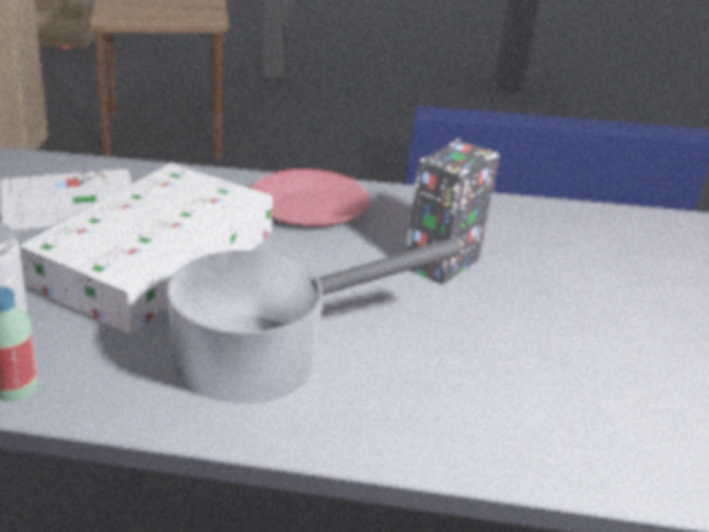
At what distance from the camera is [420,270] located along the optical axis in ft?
3.938

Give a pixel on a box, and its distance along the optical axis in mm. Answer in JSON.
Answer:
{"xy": [56, 197], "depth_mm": 1225}

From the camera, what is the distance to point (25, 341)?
0.886 meters

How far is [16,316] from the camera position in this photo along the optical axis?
87.5cm

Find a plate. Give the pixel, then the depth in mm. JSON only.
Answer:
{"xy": [312, 197], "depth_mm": 1369}

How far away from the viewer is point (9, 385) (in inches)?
35.30

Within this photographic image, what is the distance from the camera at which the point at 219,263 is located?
40.74 inches

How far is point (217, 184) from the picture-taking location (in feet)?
4.111

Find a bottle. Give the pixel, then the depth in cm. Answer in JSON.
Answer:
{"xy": [7, 347], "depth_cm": 87.3}

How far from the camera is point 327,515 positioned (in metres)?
1.678

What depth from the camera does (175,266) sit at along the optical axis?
1.070m
